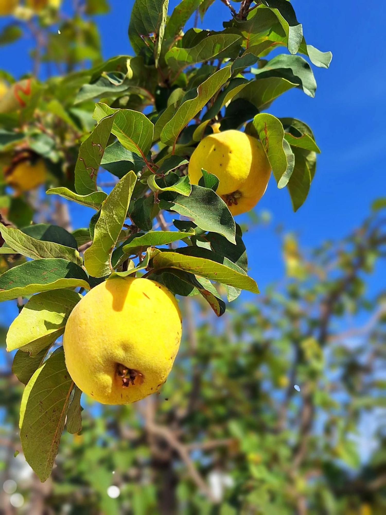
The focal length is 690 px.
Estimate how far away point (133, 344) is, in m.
0.408
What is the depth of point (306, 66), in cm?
55.9
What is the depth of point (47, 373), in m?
0.460
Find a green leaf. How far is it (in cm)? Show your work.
Location: (45, 413)
Endpoints: (40, 480), (57, 349)
Size in pixels = √((57 - 40)² + (480 - 349)²) = 132 px
Real size ≈ 8.8 cm
Depth = focal length × real size / size in pixels = 690 × 8.8 / 132 = 46.0 cm
